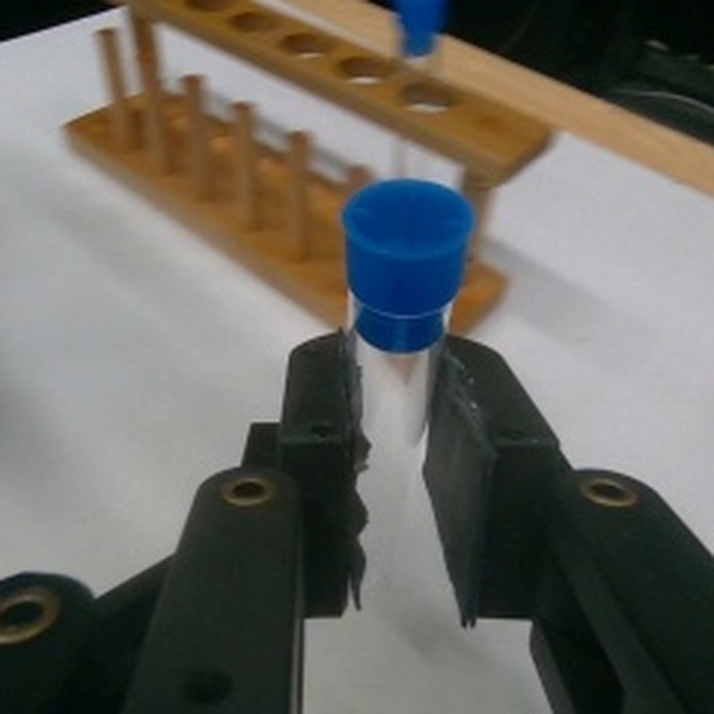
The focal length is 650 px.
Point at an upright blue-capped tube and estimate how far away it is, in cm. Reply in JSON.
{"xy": [406, 269], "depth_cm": 6.2}
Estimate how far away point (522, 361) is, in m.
0.269
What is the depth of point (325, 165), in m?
0.364
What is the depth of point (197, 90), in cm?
26.6
